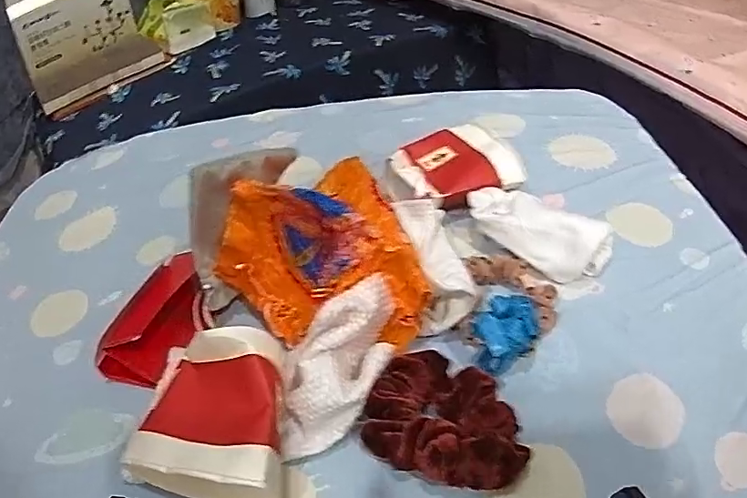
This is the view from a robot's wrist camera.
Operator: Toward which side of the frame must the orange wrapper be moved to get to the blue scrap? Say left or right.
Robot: right
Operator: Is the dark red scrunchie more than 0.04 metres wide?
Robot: yes
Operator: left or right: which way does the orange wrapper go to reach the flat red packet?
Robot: left
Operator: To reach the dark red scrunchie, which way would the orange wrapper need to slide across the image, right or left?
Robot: right
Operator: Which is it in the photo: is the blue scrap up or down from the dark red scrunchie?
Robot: up
